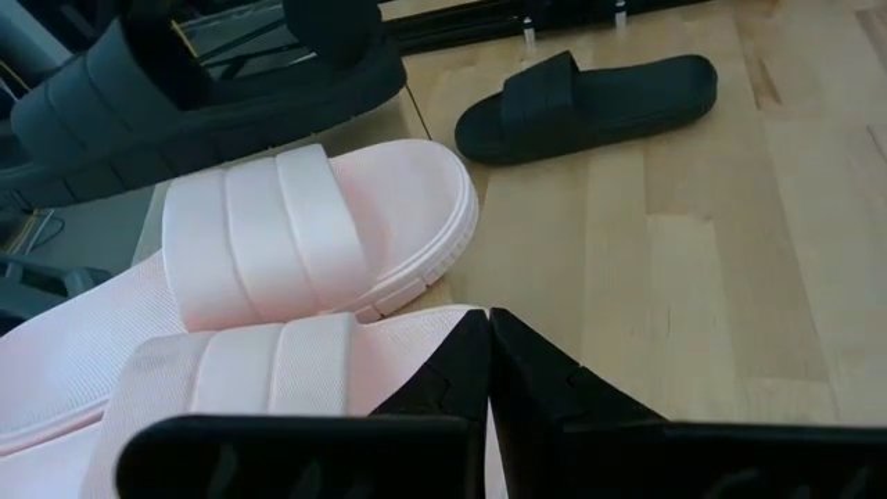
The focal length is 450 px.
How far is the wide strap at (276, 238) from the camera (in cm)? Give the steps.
True size ≈ 7.5 cm
Edges: (166, 265), (353, 220)
Size in the image = √((353 − 166)² + (265 − 220)²) = 192 px
Depth = focal length × true size ÷ size in the image = 450 × 7.5 ÷ 192 = 17.6 cm
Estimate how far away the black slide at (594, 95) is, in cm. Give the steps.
True size ≈ 23.6 cm
Edges: (456, 127), (714, 69)
Size in the image = √((714 − 456)² + (127 − 69)²) = 264 px
Depth = focal length × true size ÷ size in the image = 450 × 23.6 ÷ 264 = 40.2 cm
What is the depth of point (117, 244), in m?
2.032
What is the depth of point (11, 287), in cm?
103.9
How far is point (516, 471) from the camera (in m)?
0.079
